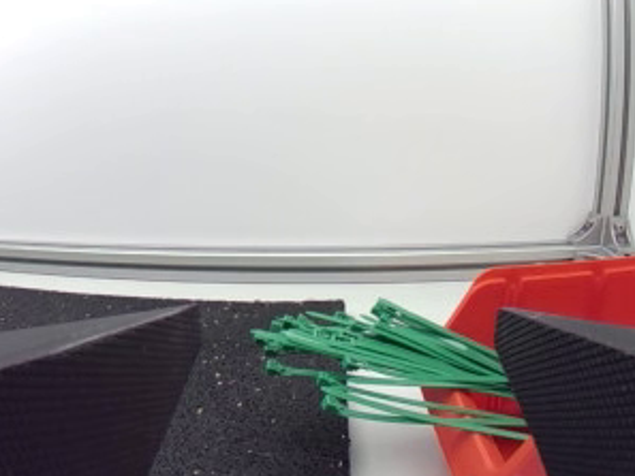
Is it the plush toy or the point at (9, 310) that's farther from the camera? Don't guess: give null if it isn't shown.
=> null
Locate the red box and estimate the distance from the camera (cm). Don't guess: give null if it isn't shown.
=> (627, 295), 31.3 centimetres
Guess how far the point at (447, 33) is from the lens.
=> 55.8 centimetres
